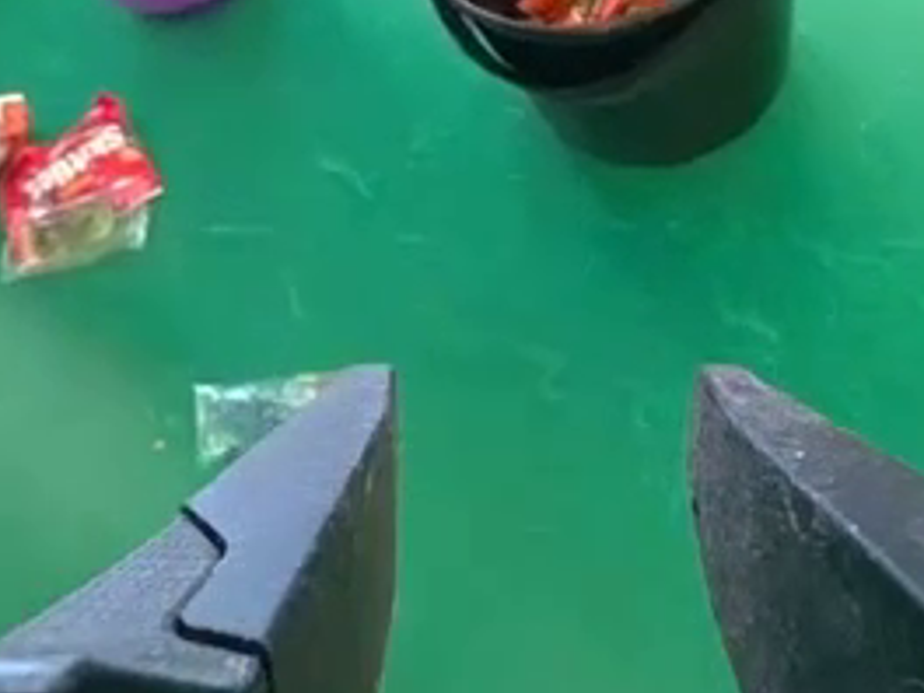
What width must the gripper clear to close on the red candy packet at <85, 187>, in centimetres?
My estimate is 8.1 cm.
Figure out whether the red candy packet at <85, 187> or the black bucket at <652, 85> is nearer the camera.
It looks like the black bucket is nearer.
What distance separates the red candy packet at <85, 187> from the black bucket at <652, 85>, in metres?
It comes to 0.304 m.
